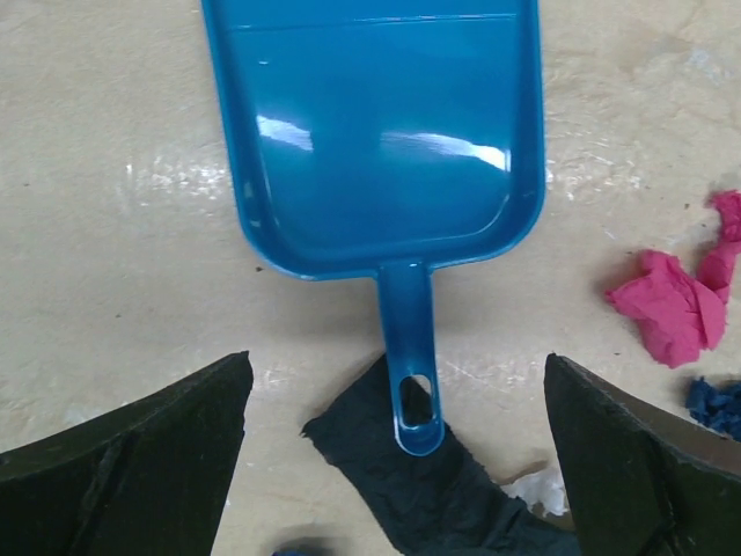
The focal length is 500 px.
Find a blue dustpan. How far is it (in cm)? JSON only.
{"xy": [381, 93], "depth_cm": 19.7}
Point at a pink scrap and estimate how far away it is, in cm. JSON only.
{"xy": [674, 301], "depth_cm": 20.5}
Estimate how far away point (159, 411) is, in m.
0.095
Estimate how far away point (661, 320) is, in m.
0.206
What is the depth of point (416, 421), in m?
0.208
